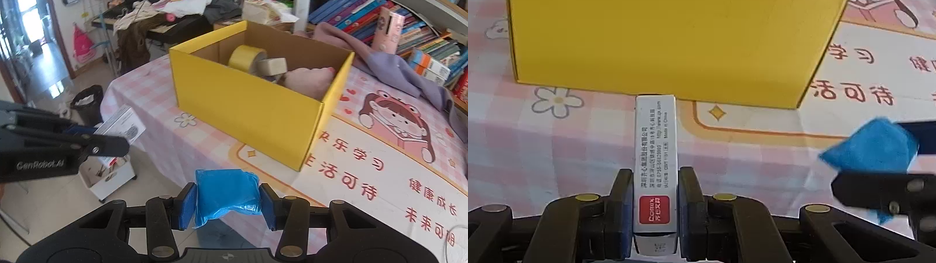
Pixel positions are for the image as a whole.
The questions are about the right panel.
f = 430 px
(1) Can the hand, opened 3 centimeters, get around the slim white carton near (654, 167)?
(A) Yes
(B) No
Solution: A
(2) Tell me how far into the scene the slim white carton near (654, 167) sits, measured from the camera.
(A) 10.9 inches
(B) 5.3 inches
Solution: B
